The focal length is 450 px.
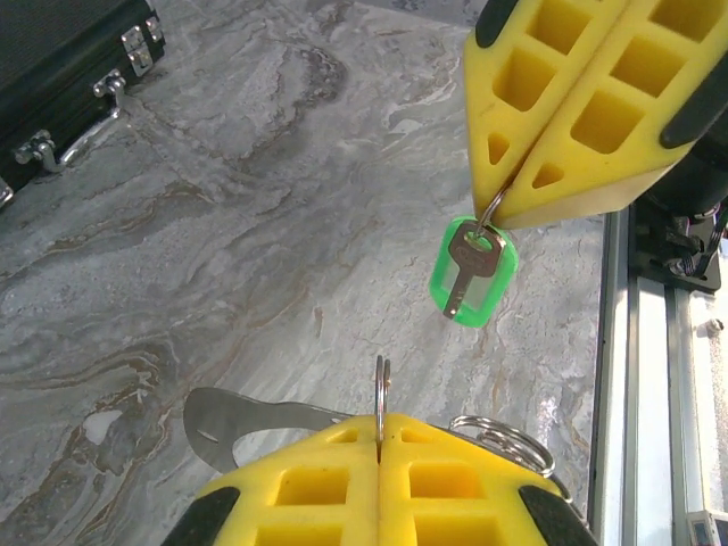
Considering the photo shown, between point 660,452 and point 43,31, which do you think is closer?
point 660,452

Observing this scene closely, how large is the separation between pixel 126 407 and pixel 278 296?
12.0 cm

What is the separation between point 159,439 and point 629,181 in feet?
0.911

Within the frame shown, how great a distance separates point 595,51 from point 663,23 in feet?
0.051

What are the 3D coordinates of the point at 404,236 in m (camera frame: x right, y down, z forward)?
(0.029, -0.031, 0.370)

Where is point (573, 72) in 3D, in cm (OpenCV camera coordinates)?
(4.1, -4.1, 8.9)

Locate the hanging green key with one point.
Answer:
[472, 272]

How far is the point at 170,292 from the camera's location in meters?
0.324

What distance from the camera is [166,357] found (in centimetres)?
29.6

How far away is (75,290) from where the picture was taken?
319mm

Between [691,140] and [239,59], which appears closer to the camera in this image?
[691,140]

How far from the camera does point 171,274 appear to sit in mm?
333

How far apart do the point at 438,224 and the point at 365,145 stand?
4.54 inches

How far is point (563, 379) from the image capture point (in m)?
0.307

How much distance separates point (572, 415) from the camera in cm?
29.3

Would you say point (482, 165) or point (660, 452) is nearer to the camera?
point (482, 165)

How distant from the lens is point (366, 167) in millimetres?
413

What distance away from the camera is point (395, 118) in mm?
457
